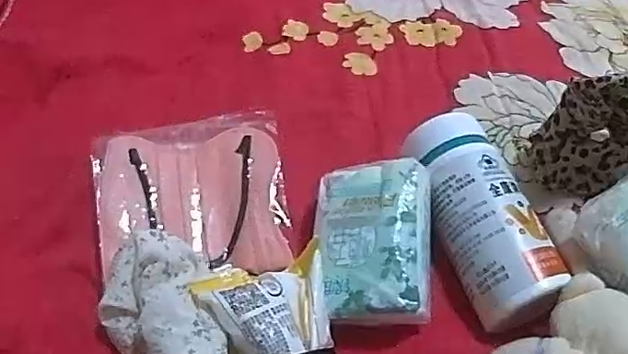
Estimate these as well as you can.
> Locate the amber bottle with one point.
can't see any amber bottle
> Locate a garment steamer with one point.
garment steamer not found
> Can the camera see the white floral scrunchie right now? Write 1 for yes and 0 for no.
1
